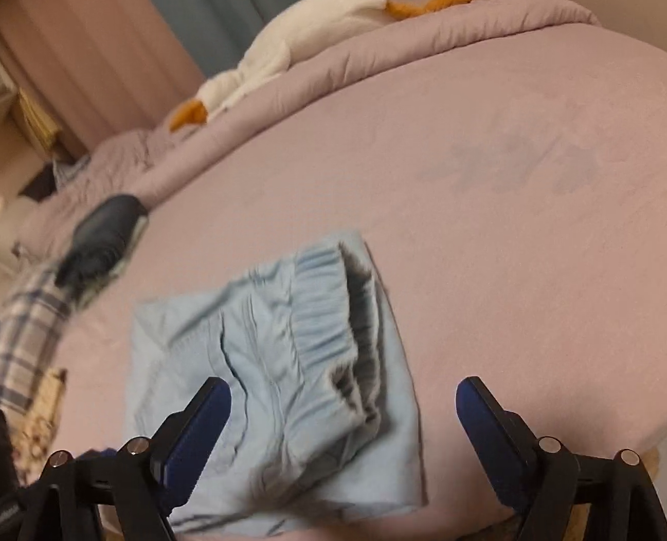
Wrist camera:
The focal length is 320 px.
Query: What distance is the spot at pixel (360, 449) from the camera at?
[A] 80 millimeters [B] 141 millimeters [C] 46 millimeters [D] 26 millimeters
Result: B
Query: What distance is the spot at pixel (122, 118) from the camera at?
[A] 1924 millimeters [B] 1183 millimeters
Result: B
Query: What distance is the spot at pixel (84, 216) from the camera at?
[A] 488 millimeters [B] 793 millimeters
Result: B
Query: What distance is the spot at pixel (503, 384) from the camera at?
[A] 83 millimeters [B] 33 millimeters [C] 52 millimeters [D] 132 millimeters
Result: D
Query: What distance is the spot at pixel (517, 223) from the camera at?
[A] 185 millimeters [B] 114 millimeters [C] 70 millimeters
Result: A
